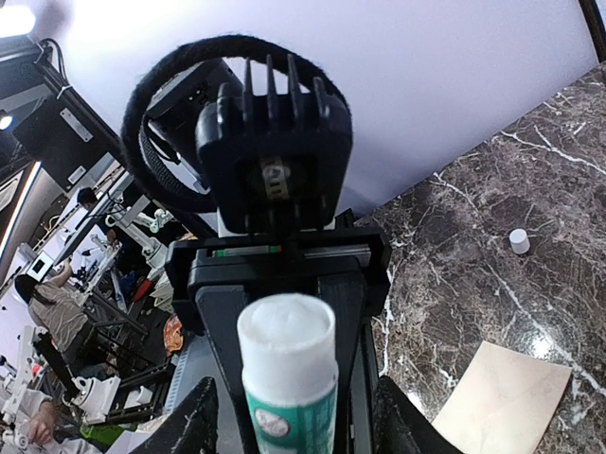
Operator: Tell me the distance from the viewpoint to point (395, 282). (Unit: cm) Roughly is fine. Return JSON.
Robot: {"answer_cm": 46}
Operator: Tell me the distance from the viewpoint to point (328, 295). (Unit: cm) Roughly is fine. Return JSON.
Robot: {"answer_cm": 12}
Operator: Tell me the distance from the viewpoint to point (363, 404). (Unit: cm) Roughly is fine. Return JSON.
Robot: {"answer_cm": 35}
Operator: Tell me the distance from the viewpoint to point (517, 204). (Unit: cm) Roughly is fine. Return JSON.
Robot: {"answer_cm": 39}
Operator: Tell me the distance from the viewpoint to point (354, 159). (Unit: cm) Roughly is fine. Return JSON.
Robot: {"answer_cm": 62}
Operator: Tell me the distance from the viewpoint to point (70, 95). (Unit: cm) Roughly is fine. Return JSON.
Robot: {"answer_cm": 53}
